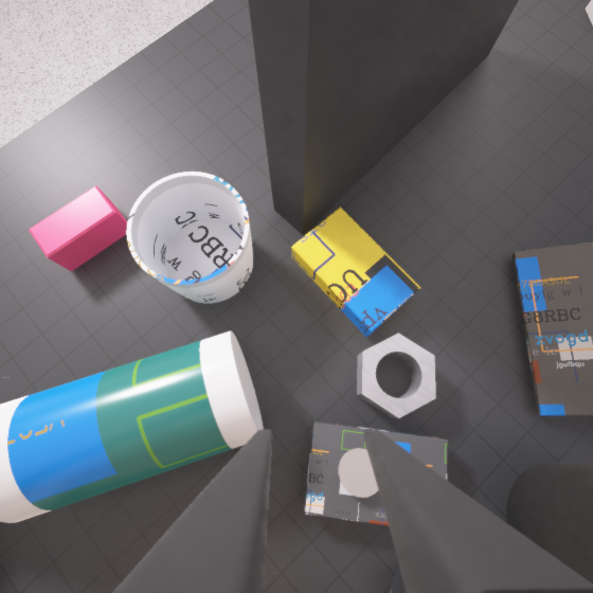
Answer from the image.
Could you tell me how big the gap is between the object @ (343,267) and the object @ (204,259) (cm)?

2

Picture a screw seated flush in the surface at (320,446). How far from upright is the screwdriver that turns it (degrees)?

0

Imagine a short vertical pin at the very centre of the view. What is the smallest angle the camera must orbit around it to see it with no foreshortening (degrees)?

75

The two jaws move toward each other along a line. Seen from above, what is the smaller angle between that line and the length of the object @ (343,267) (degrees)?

49

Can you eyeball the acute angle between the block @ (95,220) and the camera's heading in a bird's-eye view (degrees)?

52

